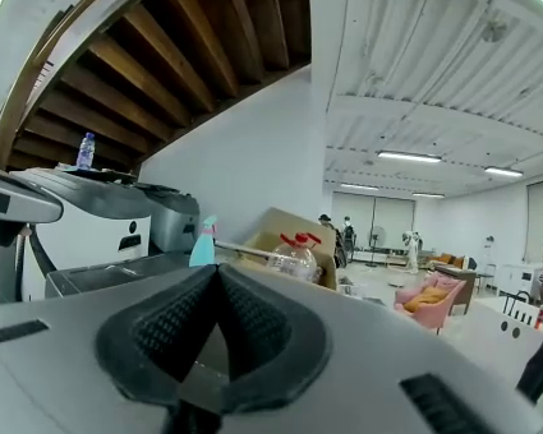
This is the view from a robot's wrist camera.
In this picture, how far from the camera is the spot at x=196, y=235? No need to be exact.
Roughly 5 feet.
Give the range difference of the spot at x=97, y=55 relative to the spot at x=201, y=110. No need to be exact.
Roughly -3 feet.
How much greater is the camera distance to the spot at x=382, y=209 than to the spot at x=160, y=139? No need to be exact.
Roughly 17 feet.
